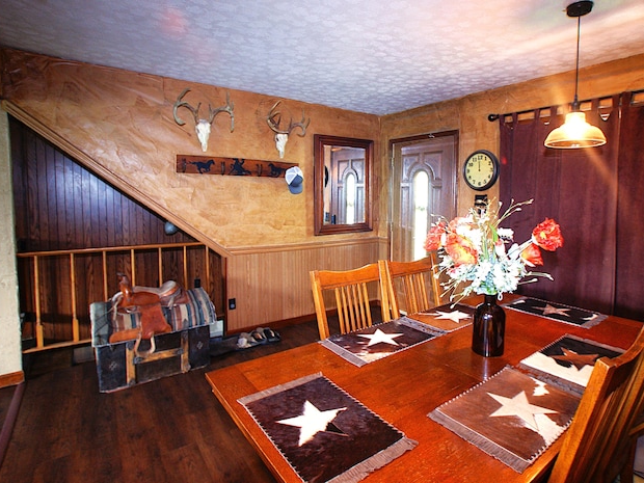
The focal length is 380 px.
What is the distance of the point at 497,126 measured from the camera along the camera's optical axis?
135 inches

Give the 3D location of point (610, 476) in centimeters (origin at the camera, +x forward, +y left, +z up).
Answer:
(130, -98, -80)

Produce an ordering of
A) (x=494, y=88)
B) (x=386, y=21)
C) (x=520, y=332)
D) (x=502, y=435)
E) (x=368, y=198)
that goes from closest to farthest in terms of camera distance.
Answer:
(x=502, y=435) → (x=520, y=332) → (x=386, y=21) → (x=494, y=88) → (x=368, y=198)

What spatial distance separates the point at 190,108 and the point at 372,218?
2.41m

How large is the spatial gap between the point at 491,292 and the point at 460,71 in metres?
2.16

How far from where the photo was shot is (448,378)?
137 cm

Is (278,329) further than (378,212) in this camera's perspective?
No

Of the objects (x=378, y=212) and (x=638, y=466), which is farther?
(x=378, y=212)

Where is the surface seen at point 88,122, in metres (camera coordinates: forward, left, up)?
(2.94, 1.82, 0.93)

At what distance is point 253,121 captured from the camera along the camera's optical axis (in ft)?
12.2

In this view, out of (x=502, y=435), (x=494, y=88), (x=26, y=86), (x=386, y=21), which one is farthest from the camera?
(x=494, y=88)

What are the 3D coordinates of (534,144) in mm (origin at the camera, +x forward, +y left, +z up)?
(3112, -1739, 790)

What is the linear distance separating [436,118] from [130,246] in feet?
10.7

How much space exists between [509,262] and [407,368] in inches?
23.3

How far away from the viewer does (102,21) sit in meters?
2.17

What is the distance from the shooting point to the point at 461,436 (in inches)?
40.8

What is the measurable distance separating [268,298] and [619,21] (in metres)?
3.43

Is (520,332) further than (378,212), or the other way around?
(378,212)

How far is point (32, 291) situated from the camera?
125 inches

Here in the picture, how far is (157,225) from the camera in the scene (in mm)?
3655

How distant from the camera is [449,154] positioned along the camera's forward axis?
3.88 meters

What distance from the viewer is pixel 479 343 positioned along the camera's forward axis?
1564 millimetres

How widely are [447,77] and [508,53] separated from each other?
0.59 metres
